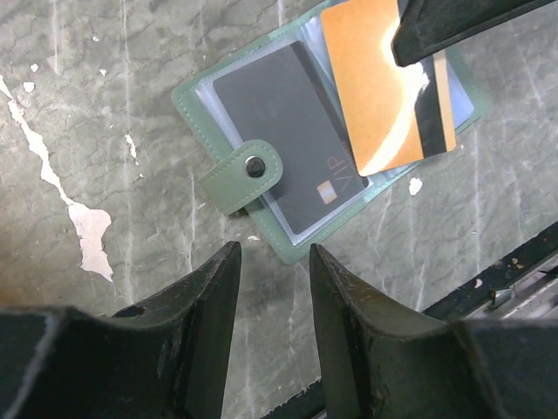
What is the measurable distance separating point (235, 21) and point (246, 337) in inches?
6.38

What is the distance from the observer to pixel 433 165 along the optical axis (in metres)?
0.208

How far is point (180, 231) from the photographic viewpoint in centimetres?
16.7

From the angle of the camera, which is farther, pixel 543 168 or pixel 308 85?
pixel 543 168

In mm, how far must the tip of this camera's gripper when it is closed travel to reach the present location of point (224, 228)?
38

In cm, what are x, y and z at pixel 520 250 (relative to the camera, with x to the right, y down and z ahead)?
(18.1, 2.9, 25.2)

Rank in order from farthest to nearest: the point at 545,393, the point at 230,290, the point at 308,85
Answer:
the point at 308,85
the point at 230,290
the point at 545,393

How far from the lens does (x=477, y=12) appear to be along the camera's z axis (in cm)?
14.4

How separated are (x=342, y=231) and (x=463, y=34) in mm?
109

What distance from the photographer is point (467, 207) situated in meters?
0.217

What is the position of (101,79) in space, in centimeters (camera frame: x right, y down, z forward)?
(-8.1, -6.0, 15.5)

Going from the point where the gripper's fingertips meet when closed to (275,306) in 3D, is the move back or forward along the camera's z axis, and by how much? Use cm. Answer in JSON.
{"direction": "forward", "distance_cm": 3.3}

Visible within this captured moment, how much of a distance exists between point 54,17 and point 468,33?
18.3 cm

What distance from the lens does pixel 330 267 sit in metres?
0.112

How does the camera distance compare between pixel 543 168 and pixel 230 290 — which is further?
pixel 543 168

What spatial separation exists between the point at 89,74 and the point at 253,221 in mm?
102

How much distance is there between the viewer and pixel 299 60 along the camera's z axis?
17.5 centimetres

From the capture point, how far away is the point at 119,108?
0.158 m

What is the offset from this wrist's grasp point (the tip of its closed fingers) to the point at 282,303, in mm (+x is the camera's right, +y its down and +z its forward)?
(1, 30, 34)

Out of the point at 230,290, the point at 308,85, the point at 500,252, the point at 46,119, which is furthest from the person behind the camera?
the point at 500,252

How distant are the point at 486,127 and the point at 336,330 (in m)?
0.199

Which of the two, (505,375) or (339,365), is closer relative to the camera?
(505,375)

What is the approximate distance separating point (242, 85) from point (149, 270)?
0.329 ft

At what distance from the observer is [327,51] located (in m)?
0.180

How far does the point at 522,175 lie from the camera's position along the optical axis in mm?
230

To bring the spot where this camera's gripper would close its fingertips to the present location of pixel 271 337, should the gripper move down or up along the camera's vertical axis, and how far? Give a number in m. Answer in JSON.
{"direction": "down", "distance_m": 0.048}

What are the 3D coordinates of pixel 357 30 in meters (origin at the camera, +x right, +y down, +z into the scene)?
(0.037, -0.085, 0.159)
